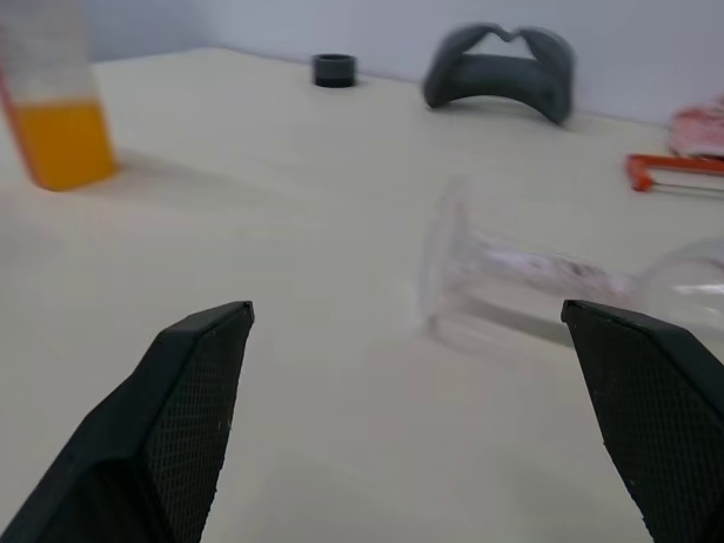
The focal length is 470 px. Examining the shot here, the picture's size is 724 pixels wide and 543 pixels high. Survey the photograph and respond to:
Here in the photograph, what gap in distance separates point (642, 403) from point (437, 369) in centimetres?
12.9

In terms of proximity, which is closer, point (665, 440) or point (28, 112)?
point (665, 440)

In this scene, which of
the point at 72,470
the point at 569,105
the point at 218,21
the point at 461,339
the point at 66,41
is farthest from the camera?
the point at 218,21

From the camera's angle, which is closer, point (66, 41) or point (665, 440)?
point (665, 440)

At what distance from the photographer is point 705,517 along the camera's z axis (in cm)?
6.1

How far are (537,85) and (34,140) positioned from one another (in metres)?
0.491

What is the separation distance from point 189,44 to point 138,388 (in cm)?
95.4

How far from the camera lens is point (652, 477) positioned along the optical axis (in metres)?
0.071

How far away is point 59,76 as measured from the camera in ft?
0.998

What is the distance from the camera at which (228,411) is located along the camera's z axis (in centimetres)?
8.7

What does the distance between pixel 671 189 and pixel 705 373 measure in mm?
384

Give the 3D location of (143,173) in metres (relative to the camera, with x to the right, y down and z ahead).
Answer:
(-0.175, -0.079, 0.369)

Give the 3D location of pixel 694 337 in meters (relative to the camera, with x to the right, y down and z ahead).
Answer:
(0.053, 0.011, 0.073)

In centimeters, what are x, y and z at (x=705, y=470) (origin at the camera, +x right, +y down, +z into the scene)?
(4.6, 2.7, 6.1)

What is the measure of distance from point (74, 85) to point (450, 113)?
1.252 feet

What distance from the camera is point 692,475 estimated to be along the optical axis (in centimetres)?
6.3

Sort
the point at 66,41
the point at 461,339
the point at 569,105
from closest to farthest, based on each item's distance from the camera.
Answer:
1. the point at 461,339
2. the point at 66,41
3. the point at 569,105

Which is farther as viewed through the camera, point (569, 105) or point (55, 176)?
point (569, 105)

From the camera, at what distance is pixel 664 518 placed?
6.8 centimetres

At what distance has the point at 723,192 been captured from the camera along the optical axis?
1.244 feet

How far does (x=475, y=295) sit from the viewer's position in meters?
0.242

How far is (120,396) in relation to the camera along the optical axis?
0.063 m

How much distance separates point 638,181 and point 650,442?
0.368 meters
